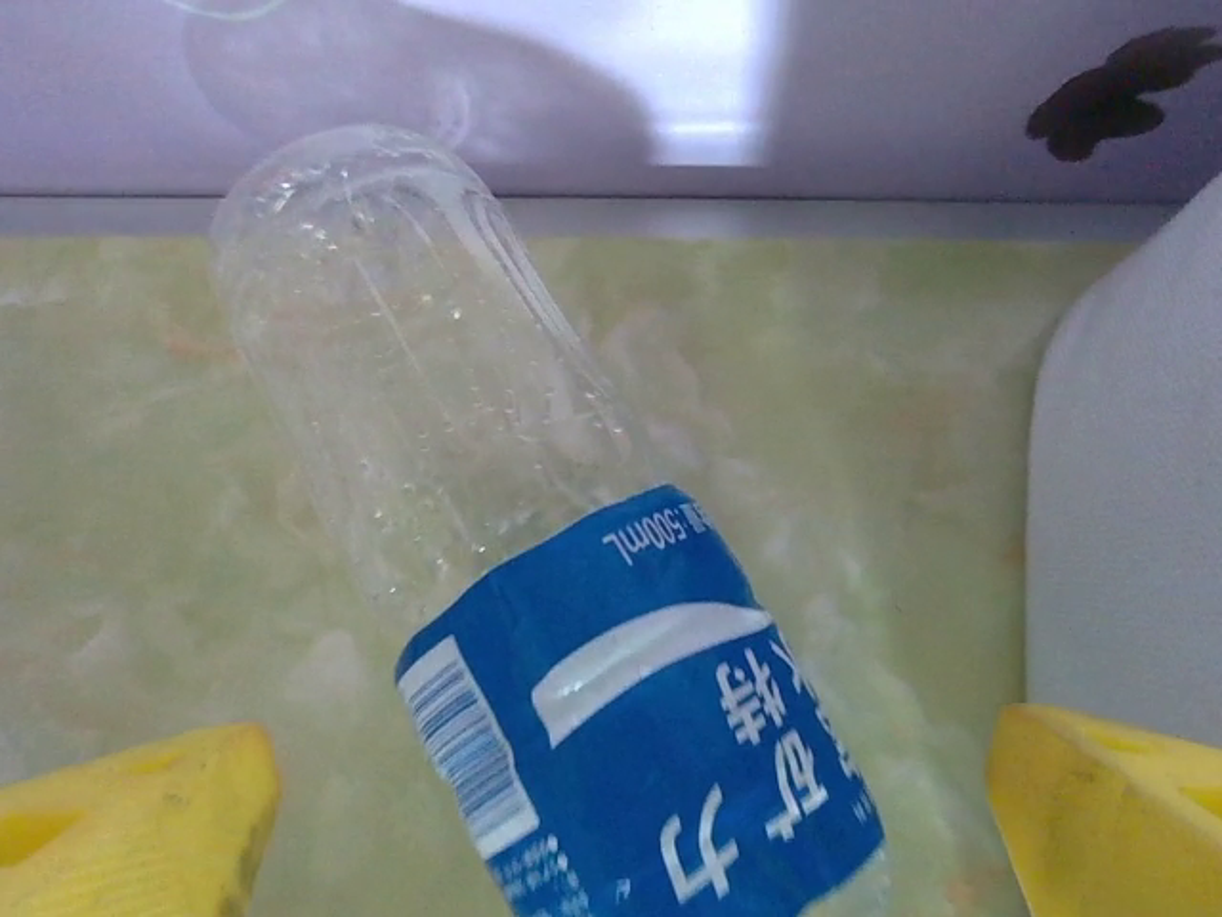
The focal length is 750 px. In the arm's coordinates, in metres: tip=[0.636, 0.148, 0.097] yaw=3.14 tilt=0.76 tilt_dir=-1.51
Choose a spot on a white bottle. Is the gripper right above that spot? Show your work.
White bottle: pixel (625, 730)
Where the gripper would land: (636, 745)
Error right in the picture ≈ -0.002 m
Error up in the picture ≈ 0.002 m
Picture right, in the arm's axes = (cos(yaw), sin(yaw)) = (cos(3.14), sin(3.14)) = (-1.000, 0.002)
Picture up, in the arm's axes = (-sin(yaw), cos(yaw)) = (-0.002, -1.000)
Move = error right * picture right + error up * picture up = -0.002 * (-1.000, 0.002) + 0.002 * (-0.002, -1.000) = (0.002, -0.002) m
New position = tip + move = (0.636, 0.148) + (0.002, -0.002) = (0.638, 0.146) m
Length of the move = sqrt(0.002^2 + (-0.002)^2) = 0.003 m
Lined up (within 0.02 m)? 0.003 < 0.02, so yes
